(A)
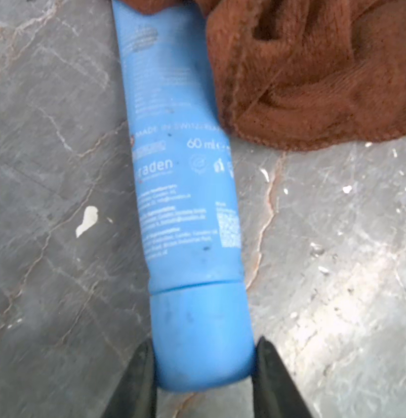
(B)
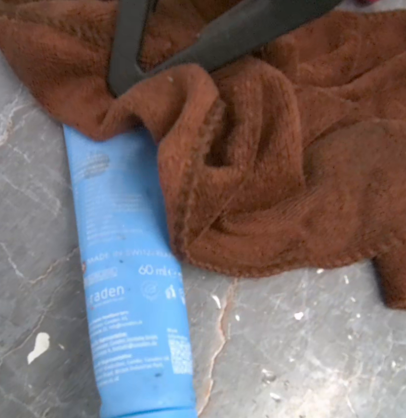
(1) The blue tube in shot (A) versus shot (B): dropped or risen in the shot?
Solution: risen
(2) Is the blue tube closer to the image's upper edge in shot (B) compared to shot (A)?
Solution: no
